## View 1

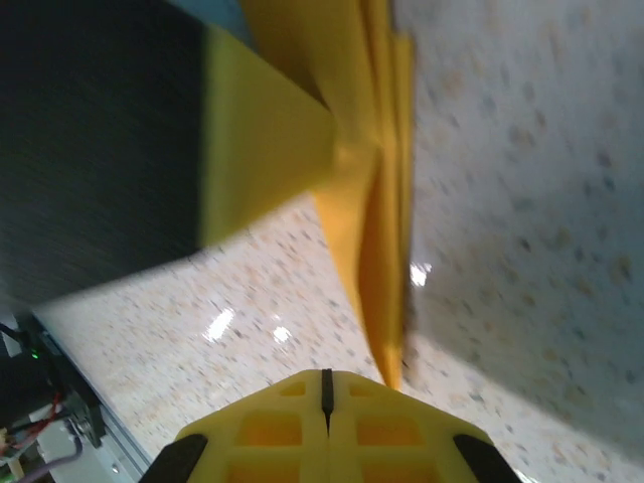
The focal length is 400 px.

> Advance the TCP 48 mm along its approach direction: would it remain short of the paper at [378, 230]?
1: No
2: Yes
1
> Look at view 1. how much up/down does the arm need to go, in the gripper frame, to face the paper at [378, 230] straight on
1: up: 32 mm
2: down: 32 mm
1
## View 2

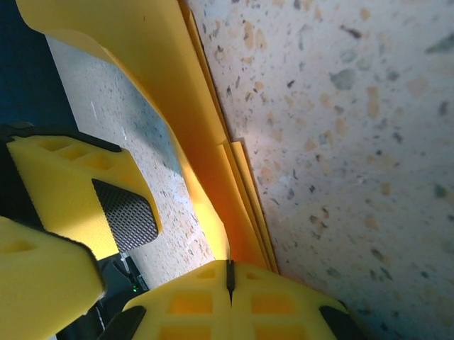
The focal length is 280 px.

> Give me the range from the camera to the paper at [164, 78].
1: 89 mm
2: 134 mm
1
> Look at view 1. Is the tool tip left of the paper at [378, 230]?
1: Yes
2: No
1
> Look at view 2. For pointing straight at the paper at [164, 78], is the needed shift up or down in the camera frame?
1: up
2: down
1
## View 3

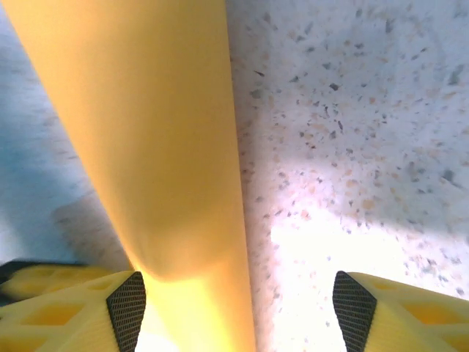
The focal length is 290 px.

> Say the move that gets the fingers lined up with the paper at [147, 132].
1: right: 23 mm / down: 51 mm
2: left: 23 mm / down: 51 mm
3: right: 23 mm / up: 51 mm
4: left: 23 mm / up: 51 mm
4
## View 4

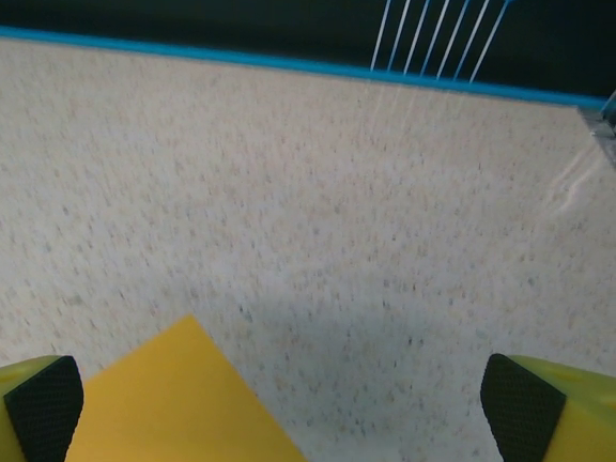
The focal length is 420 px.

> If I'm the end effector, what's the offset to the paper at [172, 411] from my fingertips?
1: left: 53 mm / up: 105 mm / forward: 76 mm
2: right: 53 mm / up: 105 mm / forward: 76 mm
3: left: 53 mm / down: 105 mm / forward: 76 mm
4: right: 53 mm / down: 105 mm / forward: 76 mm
3
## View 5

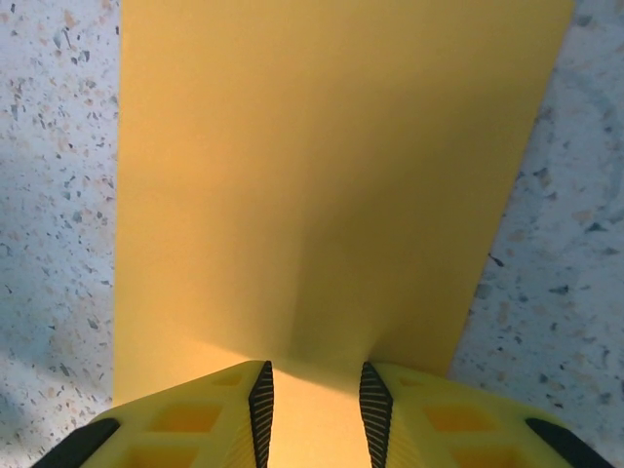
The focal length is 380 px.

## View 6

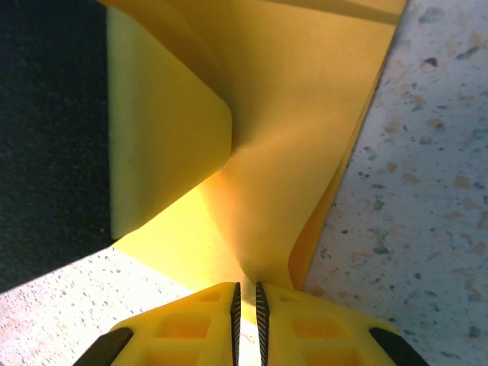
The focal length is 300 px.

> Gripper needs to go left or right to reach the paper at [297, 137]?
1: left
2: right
2
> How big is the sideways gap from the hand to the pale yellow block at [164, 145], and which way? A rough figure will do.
left: 15 mm
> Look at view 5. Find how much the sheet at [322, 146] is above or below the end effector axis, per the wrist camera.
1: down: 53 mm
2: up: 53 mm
2
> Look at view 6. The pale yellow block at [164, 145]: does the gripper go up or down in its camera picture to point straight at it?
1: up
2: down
1
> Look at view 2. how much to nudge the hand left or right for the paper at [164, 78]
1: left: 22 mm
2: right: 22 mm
1
